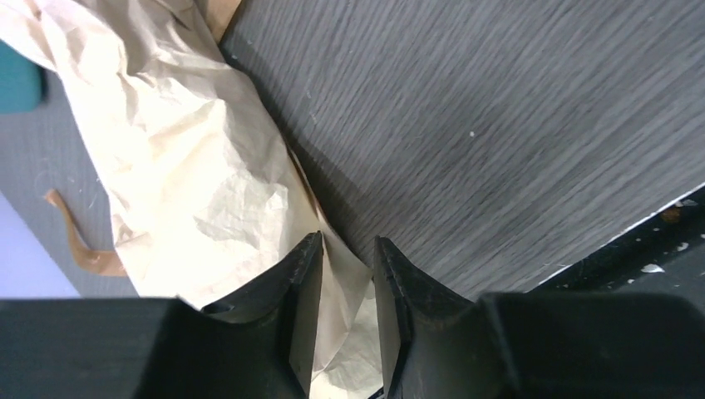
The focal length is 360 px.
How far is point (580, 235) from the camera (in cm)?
12.2
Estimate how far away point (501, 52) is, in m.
0.116
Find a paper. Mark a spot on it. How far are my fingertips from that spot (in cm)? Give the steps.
Where the fingertips would meet: pixel (344, 244), depth ≈ 14.9 cm
Paper: pixel (214, 207), depth ≈ 14.7 cm
Forward = object depth − fingertip depth = 14.7 − 14.9 = -0.2 cm
Right of the fingertips ≈ -5.3 cm
Down from the fingertips ≈ -1.5 cm
Total distance = √(forward² + right² + down²) = √((-0.2)² + (-5.3)² + (-1.5)²) = 5.5 cm
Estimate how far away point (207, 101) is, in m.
0.142
